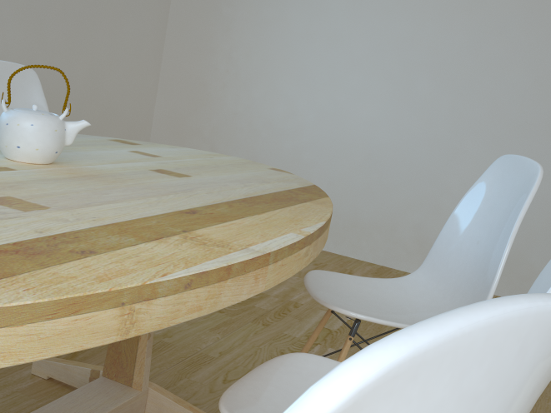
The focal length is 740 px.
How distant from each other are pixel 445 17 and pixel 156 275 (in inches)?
148

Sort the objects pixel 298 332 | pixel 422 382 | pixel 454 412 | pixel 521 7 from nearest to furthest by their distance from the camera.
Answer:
pixel 422 382 < pixel 454 412 < pixel 298 332 < pixel 521 7

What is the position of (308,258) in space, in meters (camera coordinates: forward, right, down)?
(1.37, 0.06, 0.10)

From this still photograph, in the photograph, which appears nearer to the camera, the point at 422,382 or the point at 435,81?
the point at 422,382

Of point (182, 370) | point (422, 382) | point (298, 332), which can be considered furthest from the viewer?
point (298, 332)

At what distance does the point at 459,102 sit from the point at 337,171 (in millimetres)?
836

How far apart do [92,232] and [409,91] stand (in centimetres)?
359

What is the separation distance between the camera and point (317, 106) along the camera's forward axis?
182 inches

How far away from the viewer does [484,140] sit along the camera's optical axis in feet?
14.0

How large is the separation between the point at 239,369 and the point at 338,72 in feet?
8.16

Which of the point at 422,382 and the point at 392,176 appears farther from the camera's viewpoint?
the point at 392,176

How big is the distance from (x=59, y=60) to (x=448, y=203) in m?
2.37

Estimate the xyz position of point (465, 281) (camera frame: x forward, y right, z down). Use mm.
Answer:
(1984, 497, 197)

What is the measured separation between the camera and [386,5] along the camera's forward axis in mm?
4414

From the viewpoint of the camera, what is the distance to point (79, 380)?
214 cm

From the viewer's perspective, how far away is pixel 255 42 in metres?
4.74

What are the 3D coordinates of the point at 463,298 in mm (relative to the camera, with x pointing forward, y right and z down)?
(1950, 482, 237)

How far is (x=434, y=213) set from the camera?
442 cm

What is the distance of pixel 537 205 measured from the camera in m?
4.21

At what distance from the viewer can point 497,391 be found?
0.36 m

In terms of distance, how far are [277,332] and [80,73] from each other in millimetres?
2096

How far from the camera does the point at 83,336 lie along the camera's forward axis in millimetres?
797

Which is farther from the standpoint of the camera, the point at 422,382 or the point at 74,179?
the point at 74,179
